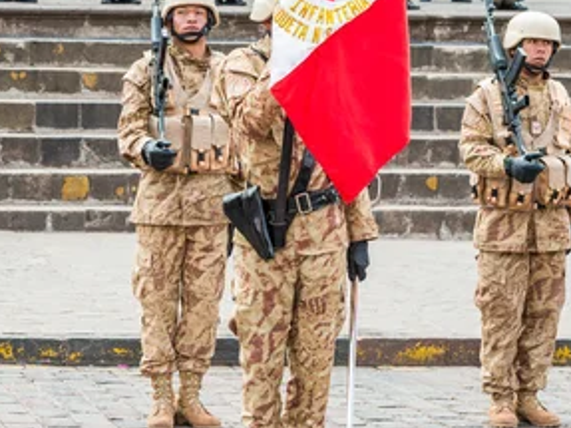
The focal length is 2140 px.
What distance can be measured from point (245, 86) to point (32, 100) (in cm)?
964

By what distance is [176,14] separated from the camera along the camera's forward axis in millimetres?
10738

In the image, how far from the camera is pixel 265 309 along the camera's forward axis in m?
8.56

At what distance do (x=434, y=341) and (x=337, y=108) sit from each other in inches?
165

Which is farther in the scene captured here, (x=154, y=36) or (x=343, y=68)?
(x=154, y=36)

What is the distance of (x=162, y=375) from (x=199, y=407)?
249mm

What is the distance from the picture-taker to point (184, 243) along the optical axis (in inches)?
421

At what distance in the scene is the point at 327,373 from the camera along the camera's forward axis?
28.3ft

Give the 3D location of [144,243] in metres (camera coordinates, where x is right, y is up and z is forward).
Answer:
(-0.71, -0.15, 10.72)

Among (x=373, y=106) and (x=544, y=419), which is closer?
(x=373, y=106)

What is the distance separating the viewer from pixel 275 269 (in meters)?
8.55

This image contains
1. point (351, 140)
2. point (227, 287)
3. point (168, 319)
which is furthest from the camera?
point (227, 287)

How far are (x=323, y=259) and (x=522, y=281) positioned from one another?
2.52 meters

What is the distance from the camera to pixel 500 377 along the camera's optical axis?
10.7 m

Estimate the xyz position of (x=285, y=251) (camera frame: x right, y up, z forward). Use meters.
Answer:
(0.00, -0.15, 8.56)

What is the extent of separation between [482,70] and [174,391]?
920 centimetres

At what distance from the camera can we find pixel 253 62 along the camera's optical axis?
347 inches

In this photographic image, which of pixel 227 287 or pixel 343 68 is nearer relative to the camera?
pixel 343 68

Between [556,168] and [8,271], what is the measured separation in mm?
5080

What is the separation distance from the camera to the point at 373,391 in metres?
11.6

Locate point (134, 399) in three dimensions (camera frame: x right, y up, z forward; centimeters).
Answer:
(-79, -96, 1118)

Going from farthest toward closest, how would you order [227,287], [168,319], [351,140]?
[227,287] → [168,319] → [351,140]

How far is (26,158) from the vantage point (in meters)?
17.7
